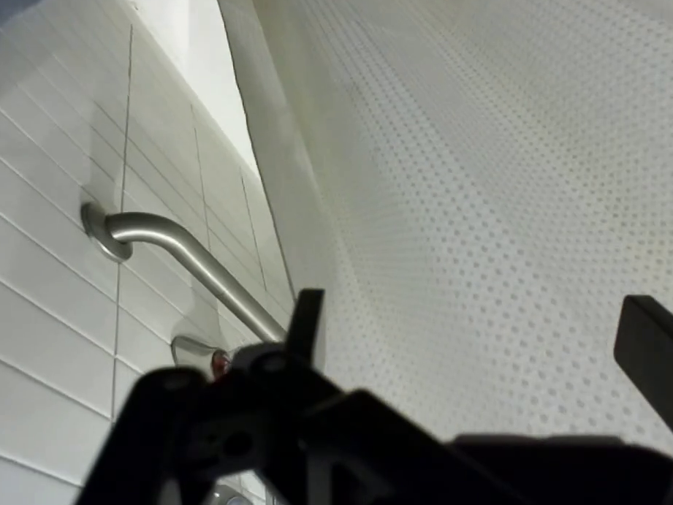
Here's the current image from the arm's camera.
- the steel grab bar seen at x=198, y=263 distance from viewpoint (cm): 73.0
- the spot at x=153, y=56 distance from viewpoint (cm): 127.8
- the spot at x=184, y=19 distance from viewpoint (cm): 137.3
- the spot at x=55, y=384 distance from viewpoint (cm): 48.0
- the spot at x=617, y=351 distance from viewpoint (cm): 15.7
- the spot at x=226, y=85 distance from viewpoint (cm): 150.5
- est. distance the spot at x=617, y=351 to the steel grab bar seen at x=198, y=263 (cm): 63.3
